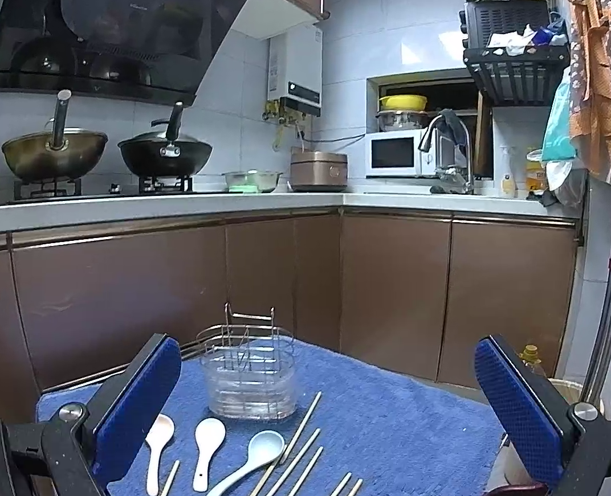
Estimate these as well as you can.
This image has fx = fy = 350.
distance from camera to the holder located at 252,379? About 485 millimeters
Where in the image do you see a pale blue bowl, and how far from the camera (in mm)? No pale blue bowl visible
